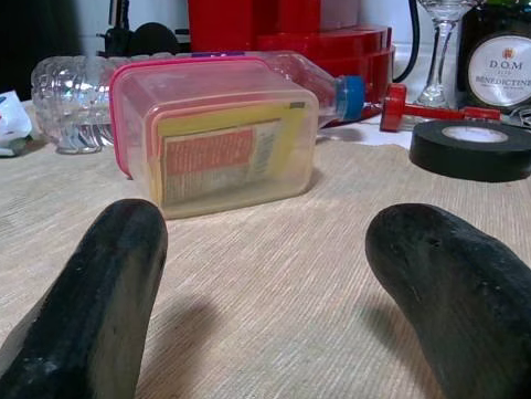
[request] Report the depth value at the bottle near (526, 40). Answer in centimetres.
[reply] about 35.2 cm
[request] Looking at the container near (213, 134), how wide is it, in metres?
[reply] about 0.112 m
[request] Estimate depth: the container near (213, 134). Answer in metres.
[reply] about 0.201 m
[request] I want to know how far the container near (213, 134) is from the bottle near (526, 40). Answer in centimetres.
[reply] about 30.0 cm
